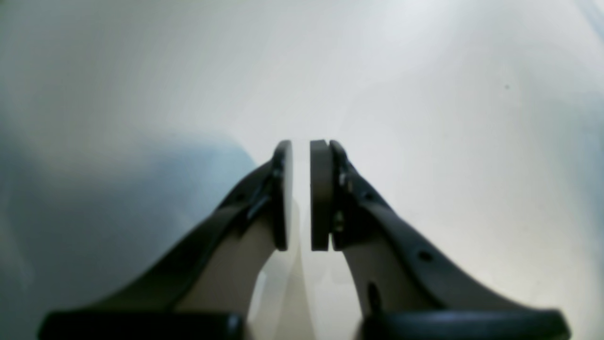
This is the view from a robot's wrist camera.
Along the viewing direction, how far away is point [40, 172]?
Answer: approximately 15.5 cm
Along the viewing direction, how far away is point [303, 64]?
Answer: approximately 18.8 cm
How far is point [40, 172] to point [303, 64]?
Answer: approximately 18.3 cm
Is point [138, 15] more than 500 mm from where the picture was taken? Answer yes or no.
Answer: no
